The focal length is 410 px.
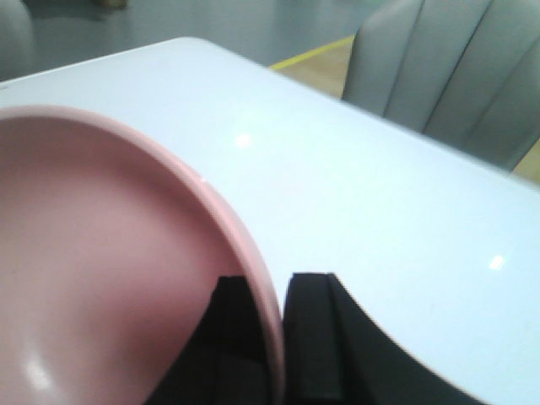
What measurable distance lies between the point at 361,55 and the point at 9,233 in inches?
38.56

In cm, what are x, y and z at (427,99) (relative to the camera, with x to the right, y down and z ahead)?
(39.2, -24.1, 105.8)

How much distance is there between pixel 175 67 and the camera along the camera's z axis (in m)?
0.737

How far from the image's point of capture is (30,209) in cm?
15.4

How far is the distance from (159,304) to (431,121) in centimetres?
104.2

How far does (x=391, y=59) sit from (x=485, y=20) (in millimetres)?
218

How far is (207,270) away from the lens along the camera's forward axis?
154 millimetres

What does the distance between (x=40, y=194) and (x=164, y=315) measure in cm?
6.4

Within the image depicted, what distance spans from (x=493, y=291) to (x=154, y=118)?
477mm

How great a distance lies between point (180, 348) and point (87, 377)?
0.036 m

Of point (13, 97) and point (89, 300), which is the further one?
point (13, 97)

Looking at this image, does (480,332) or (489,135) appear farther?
(489,135)

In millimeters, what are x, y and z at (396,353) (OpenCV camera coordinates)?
(25, 32, 84)

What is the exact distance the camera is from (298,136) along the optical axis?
61.1cm

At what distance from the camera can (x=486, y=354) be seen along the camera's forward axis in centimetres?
36.9

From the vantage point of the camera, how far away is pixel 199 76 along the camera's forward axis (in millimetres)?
723

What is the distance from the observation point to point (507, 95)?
0.901m

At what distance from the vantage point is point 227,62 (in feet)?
2.583

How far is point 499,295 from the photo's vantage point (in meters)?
0.424

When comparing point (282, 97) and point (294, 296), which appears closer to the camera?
point (294, 296)

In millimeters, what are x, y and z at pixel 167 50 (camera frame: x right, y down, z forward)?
(-201, -273, 790)

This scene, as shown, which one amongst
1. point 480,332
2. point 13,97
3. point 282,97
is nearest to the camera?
point 480,332

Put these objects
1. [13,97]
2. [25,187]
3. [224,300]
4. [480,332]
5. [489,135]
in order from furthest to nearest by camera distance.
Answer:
[489,135] > [13,97] > [480,332] > [25,187] > [224,300]
